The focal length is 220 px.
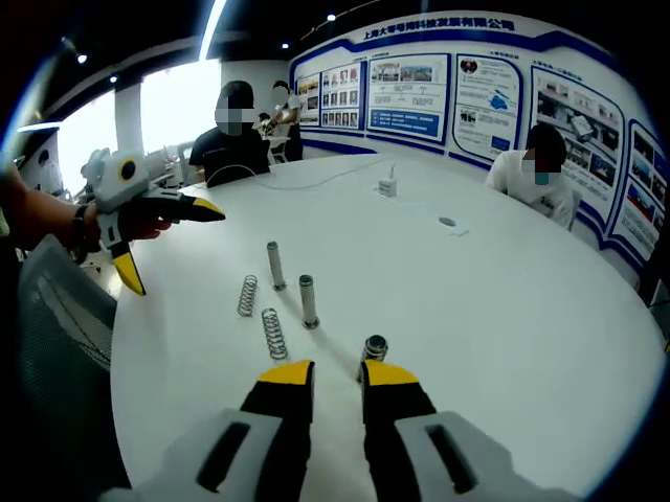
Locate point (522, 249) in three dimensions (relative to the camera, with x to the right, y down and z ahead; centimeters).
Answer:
(39.1, -1.7, 34.8)

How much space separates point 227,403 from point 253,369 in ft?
0.13

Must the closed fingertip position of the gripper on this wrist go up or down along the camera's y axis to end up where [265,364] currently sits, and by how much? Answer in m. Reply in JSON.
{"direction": "down", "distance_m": 0.032}

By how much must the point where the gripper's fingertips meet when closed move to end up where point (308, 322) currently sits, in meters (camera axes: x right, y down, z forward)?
(-0.033, 0.001, 0.078)

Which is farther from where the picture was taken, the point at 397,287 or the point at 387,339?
the point at 397,287

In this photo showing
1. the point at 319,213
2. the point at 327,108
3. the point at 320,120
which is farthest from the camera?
the point at 320,120

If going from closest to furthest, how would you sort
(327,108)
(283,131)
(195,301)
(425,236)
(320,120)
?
(195,301), (425,236), (283,131), (327,108), (320,120)

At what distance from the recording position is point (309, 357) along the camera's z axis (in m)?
0.18

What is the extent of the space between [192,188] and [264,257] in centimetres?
57.1

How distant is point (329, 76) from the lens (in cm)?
274.0

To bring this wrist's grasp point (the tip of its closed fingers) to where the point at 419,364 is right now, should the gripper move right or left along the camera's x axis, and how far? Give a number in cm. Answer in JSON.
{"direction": "right", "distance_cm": 6.8}

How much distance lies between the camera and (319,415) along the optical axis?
0.14 m

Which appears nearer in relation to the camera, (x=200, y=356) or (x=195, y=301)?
(x=200, y=356)

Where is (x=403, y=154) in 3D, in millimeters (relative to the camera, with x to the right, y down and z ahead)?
(785, -1255, 2392)

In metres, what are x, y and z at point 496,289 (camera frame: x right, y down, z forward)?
(0.224, 0.045, 0.253)

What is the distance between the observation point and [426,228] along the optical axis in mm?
386

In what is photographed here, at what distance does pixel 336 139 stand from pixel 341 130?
0.751ft

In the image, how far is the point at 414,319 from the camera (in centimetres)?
21.6

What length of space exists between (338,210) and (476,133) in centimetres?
202.2

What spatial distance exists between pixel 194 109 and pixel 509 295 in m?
4.87

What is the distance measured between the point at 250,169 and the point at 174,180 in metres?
3.81

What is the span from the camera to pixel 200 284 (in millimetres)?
245

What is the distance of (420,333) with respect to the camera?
0.20 m

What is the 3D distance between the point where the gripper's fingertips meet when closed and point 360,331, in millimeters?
82

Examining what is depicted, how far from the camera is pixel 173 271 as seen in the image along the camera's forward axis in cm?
26.3

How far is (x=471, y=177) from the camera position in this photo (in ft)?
5.94

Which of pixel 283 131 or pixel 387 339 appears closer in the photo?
pixel 387 339
